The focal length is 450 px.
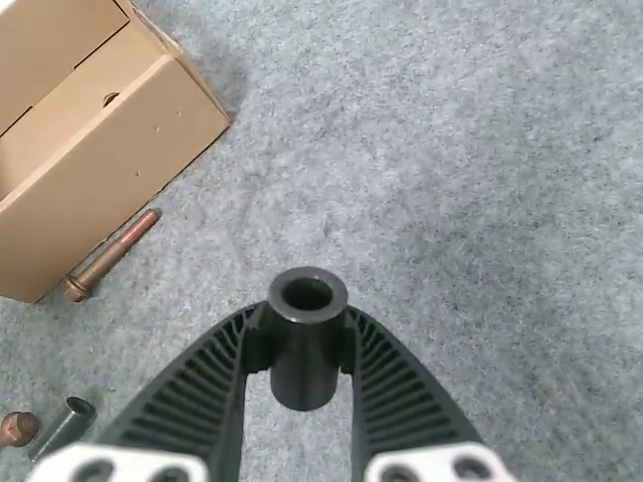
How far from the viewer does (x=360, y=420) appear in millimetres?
87

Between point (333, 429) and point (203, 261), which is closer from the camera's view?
point (333, 429)

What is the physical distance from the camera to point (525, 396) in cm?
19.9

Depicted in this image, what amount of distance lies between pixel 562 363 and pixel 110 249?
26.7cm

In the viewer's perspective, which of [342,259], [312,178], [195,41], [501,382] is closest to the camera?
[501,382]

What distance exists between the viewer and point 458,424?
83 millimetres

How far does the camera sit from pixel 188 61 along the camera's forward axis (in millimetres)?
267

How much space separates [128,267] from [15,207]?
0.071 m

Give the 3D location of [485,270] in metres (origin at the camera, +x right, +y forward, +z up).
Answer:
(0.076, 0.224, -0.015)

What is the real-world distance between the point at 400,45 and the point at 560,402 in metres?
0.227

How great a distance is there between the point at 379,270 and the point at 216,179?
0.132 meters

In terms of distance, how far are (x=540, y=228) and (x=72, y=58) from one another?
0.398 meters

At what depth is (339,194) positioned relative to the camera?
0.267 meters

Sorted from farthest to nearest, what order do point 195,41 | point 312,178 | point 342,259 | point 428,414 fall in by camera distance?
point 195,41
point 312,178
point 342,259
point 428,414

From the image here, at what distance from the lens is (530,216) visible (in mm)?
227

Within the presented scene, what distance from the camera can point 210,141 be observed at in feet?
1.020

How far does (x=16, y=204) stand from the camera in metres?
0.258

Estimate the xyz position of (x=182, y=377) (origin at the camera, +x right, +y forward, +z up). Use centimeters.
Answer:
(-3.1, 9.5, -2.8)

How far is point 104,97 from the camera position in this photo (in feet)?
1.120

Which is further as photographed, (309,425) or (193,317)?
(193,317)

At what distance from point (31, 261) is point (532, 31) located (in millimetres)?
339

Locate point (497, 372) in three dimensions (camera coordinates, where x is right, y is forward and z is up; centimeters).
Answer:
(7.5, 20.6, -5.9)

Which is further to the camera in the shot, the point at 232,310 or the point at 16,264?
the point at 16,264
